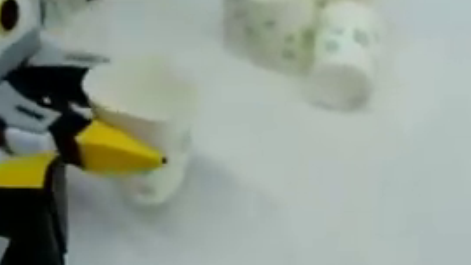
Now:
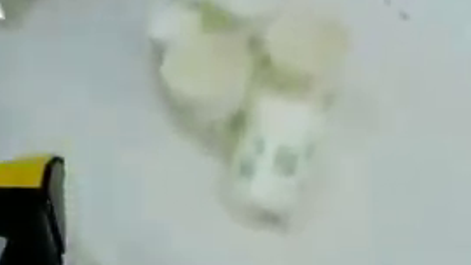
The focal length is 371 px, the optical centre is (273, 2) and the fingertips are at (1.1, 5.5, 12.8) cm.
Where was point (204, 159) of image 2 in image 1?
[282, 77]
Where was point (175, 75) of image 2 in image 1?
out of view
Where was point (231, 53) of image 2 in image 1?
out of view
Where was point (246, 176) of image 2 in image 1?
[332, 51]
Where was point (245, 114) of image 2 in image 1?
[314, 30]
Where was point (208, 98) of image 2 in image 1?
[286, 3]
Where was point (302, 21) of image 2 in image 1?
out of view
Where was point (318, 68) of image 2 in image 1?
out of view
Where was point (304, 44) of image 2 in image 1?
out of view
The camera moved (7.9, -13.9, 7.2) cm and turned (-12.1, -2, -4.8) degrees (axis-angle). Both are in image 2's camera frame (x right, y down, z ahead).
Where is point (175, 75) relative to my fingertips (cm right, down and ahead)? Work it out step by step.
In image 1: out of view, so can't triangulate
Depth by eye ≈ 27.8 cm
Right of the camera ≈ -7.7 cm
Down from the camera ≈ 5.8 cm
From the fingertips = (right, down, depth) - fingertips = (-7.7, 5.8, 27.8) - (1.1, 5.5, 12.8) = (-8.8, 0.3, 15.0) cm
Between the fingers? no
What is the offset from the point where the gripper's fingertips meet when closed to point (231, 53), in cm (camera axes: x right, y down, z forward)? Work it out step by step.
In image 1: out of view, so can't triangulate
Depth by eye ≈ 29.7 cm
Right of the camera = (x - centre x) · depth / focal length = (231 - 273) · 29.7 / 371 = -3.4 cm
Down from the camera = (y - centre y) · depth / focal length = (53 - 2) · 29.7 / 371 = 4.1 cm
From the fingertips = (right, down, depth) - fingertips = (-3.4, 4.1, 29.7) - (1.1, 5.5, 12.8) = (-4.5, -1.4, 16.9) cm
Between the fingers? no
